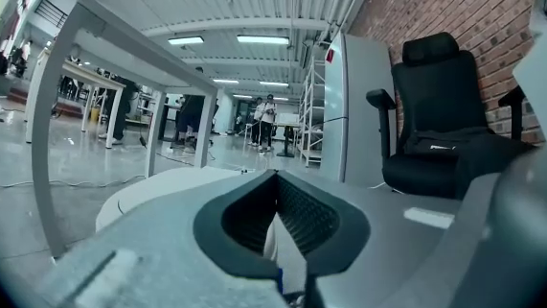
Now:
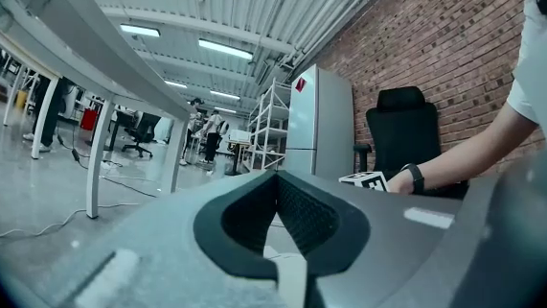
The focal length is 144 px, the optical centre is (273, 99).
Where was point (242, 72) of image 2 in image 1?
[285, 58]
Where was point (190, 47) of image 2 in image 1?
[232, 45]
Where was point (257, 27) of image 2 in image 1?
[286, 11]
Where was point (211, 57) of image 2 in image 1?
[253, 50]
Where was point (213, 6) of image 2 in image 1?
[241, 3]
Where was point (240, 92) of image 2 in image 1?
[289, 79]
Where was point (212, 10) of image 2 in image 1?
[241, 7]
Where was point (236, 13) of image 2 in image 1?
[263, 4]
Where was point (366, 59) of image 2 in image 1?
[398, 15]
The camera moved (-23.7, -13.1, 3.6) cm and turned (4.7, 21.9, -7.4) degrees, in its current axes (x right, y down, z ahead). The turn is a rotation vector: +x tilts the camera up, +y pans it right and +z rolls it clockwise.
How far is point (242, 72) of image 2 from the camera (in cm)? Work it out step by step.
Match in image 1: (285, 58)
Lens distortion: small
Corrected for the turn = (285, 58) rotated by (-4.7, -21.9, 7.4) degrees = (234, 68)
Shift in x = 234 - 242 = -8 px, too small to triangulate
Depth by eye ≈ 432.3 cm
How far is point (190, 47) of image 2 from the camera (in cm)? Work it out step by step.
Match in image 1: (232, 45)
Lens distortion: too large to triangulate
Depth by eye ≈ 340.0 cm
